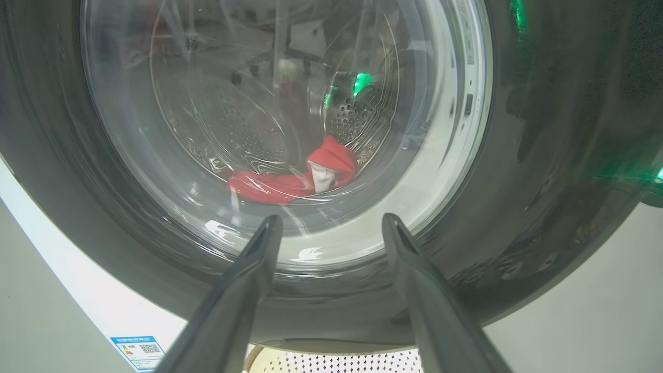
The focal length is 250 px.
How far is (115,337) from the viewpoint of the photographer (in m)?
0.36

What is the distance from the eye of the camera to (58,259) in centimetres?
28.9

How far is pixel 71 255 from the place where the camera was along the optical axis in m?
0.29

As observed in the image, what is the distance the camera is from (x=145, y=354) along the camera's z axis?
388 mm

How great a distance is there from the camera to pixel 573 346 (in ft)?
1.50

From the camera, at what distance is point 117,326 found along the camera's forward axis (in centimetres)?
35.2
